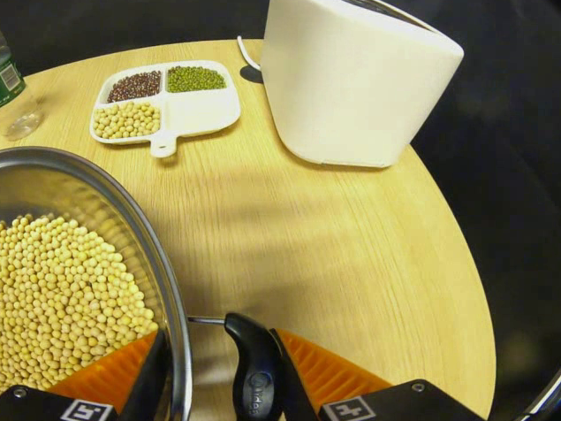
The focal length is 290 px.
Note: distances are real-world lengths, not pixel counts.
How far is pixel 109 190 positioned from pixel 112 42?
564 millimetres

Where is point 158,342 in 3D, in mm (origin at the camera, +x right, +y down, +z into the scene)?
(-52, 68, 110)

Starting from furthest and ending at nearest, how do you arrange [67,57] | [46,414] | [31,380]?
1. [67,57]
2. [31,380]
3. [46,414]

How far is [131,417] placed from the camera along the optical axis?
58 mm

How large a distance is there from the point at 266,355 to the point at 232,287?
109mm

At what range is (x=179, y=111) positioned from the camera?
1.010 feet

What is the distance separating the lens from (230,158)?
11.20 inches

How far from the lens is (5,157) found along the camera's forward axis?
0.434 feet

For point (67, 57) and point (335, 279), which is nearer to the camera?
point (335, 279)

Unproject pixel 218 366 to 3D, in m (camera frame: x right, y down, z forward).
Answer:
(-0.038, 0.126, 0.177)

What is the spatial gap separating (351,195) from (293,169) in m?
0.064

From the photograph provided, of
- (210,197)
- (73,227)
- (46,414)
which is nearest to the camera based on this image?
(46,414)

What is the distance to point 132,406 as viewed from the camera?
6.4cm

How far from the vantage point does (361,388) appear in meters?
0.083

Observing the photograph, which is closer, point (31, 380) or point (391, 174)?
point (31, 380)

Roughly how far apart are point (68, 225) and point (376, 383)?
23.0 centimetres

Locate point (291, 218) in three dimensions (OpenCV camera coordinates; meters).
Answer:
(0.010, 0.007, 0.257)

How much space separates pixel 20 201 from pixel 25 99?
20.3cm

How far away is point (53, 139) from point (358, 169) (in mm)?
362

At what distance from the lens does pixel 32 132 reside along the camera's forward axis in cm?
26.8

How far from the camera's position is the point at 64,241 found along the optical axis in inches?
6.80

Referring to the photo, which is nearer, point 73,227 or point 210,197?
point 73,227

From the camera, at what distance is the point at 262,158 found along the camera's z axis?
0.293m
